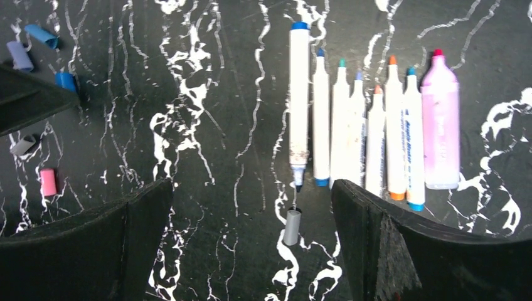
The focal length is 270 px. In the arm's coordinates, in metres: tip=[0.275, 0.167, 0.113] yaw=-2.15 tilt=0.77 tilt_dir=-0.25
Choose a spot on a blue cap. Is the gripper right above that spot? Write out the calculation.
Blue cap: at (300, 25)
Where the gripper would land: (287, 155)
Error right in the picture ≈ 0.012 m
Error up in the picture ≈ 0.104 m
Picture right, in the arm's axes = (cos(yaw), sin(yaw)) = (cos(-2.15), sin(-2.15)) = (-0.547, -0.837)
Picture up, in the arm's axes = (-sin(yaw), cos(yaw)) = (0.837, -0.547)
Move = error right × picture right + error up × picture up = 0.012 × (-0.547, -0.837) + 0.104 × (0.837, -0.547) = (0.080, -0.067) m
Goal = tip + move = (0.275, 0.167) + (0.080, -0.067) = (0.355, 0.100) m
Distance to move = √(0.080² + (-0.067)²) = 0.104 m
Lined up (within 0.02 m)? 0.104 ≥ 0.02, so no
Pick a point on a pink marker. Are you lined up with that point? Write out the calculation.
Pink marker: at (440, 96)
Where the gripper would land: (287, 155)
Error right in the picture ≈ 0.114 m
Error up in the picture ≈ 0.049 m
Picture right, in the arm's axes = (cos(yaw), sin(yaw)) = (cos(-2.15), sin(-2.15)) = (-0.547, -0.837)
Picture up, in the arm's axes = (-sin(yaw), cos(yaw)) = (0.837, -0.547)
Move = error right × picture right + error up × picture up = 0.114 × (-0.547, -0.837) + 0.049 × (0.837, -0.547) = (-0.021, -0.122) m
Goal = tip + move = (0.275, 0.167) + (-0.021, -0.122) = (0.254, 0.045) m
Distance to move = √((-0.021)² + (-0.122)²) = 0.124 m
Lined up (within 0.02 m)? 0.124 ≥ 0.02, so no
